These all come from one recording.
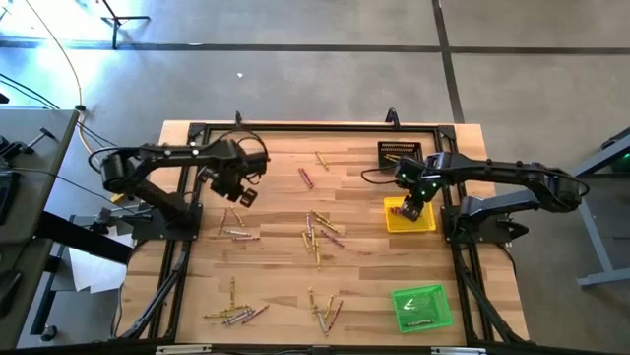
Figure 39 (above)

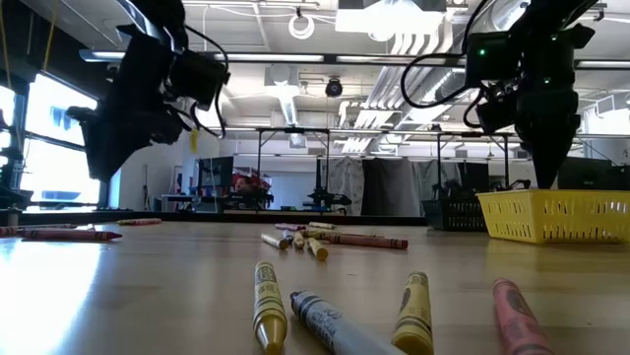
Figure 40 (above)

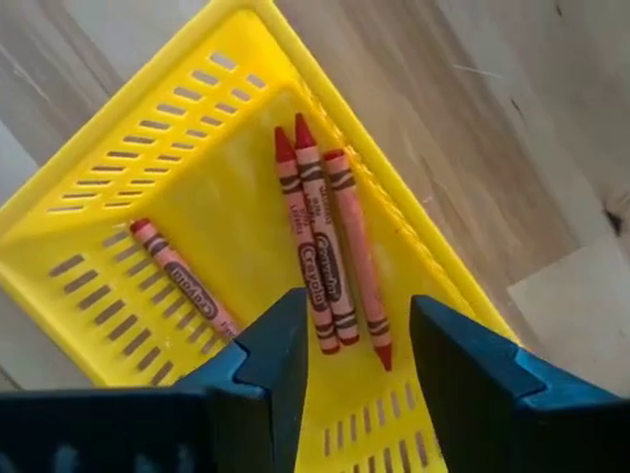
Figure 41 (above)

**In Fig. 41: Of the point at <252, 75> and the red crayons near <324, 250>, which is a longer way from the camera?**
The red crayons near <324, 250>.

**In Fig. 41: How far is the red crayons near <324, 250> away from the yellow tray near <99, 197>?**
3 inches.

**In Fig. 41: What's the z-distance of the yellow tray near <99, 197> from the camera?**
6 inches.

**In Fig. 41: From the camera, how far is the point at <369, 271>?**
6 inches.

